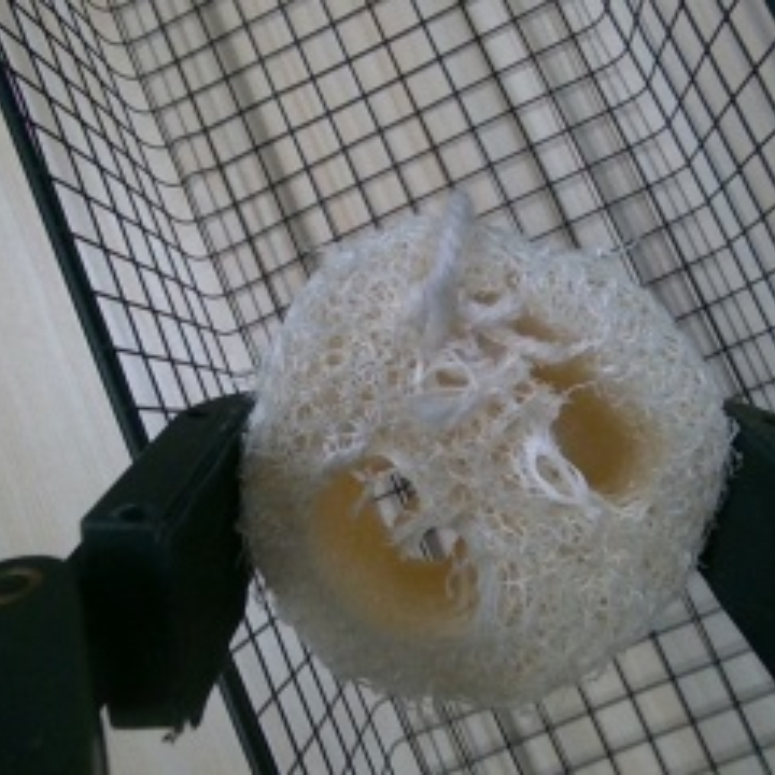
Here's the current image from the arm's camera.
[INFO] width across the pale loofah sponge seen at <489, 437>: 5.0 centimetres
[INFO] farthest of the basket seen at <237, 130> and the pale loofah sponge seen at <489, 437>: The basket
